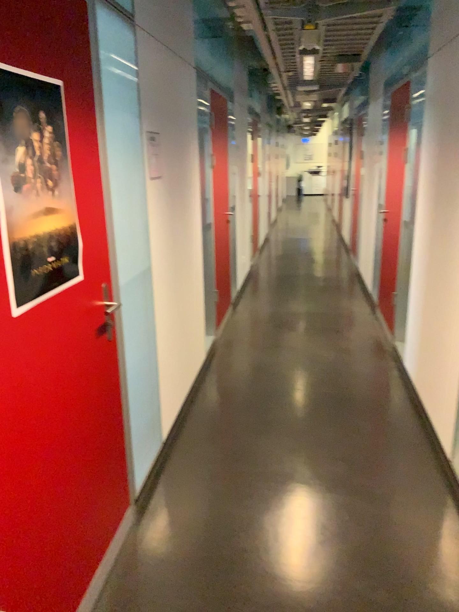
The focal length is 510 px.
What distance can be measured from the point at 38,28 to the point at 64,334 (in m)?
0.90

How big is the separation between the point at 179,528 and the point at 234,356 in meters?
2.05

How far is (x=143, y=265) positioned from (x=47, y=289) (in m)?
0.97

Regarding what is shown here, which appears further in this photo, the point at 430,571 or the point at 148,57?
the point at 148,57

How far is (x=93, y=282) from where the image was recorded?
1848mm

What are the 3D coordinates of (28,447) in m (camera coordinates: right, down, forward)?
(-0.56, 0.41, 1.41)

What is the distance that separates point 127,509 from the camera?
2219 millimetres

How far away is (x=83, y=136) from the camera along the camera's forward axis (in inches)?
66.5

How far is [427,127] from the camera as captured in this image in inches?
109

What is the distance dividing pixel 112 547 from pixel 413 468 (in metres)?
1.56

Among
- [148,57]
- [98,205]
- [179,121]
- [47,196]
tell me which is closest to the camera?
[47,196]

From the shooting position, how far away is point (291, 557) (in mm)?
2082

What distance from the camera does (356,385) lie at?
142 inches

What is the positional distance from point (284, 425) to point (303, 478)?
53cm

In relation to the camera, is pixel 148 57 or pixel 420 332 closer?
pixel 148 57

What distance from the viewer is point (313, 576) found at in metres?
1.99

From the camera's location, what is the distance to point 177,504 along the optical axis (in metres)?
2.40

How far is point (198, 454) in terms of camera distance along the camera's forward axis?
111 inches

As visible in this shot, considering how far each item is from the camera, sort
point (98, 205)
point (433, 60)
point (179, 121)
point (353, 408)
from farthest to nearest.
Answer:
point (353, 408), point (179, 121), point (433, 60), point (98, 205)

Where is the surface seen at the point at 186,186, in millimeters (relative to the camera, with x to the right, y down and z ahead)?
(-266, -713, 3217)

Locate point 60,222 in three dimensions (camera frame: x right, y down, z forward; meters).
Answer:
(-0.48, -0.22, 1.44)

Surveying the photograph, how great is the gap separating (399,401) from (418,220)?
3.94ft

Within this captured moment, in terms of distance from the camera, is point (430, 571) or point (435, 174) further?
point (435, 174)
